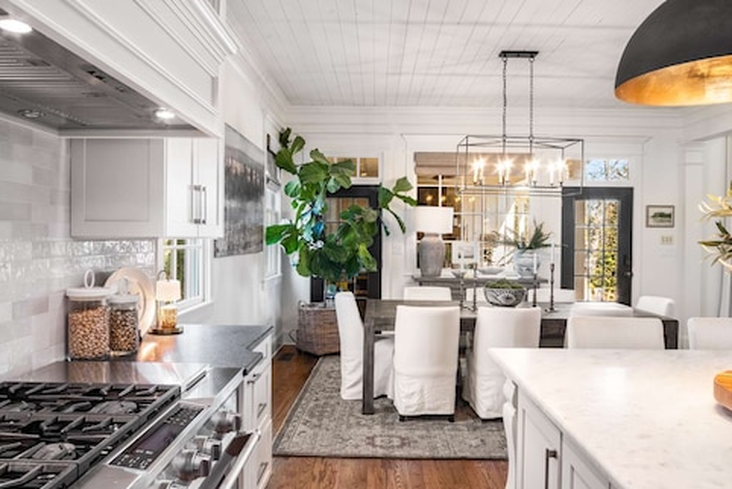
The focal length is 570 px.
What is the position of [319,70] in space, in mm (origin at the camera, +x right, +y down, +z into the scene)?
(-436, -1634, 5348)

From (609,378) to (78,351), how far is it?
6.20 ft

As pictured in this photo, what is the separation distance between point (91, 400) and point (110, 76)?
2.74 ft

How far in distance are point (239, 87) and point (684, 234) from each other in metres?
5.51

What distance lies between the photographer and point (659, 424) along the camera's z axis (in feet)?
4.87

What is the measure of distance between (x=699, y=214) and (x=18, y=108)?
724cm

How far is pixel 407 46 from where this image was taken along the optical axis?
15.2 feet

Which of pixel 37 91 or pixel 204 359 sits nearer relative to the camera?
pixel 37 91

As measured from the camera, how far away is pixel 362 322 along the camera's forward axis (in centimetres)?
499

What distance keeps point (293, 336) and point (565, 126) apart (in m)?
4.16

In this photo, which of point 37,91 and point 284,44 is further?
point 284,44

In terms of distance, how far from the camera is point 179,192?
2.41 metres

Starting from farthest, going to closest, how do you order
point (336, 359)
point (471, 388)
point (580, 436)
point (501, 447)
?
point (336, 359) → point (471, 388) → point (501, 447) → point (580, 436)

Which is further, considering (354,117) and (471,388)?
(354,117)

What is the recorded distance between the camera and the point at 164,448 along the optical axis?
127 centimetres

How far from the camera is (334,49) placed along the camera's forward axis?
15.5ft

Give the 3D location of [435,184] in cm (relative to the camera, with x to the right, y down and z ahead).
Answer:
(84, -74, 701)

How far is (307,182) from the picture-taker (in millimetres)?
5949

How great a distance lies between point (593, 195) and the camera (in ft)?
23.0

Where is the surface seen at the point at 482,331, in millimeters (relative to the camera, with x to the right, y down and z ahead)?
(818, 615, 4046)

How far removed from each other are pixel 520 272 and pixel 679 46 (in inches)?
192

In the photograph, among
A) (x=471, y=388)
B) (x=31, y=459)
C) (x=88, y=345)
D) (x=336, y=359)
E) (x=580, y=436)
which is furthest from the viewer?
(x=336, y=359)

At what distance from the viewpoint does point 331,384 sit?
5.08m
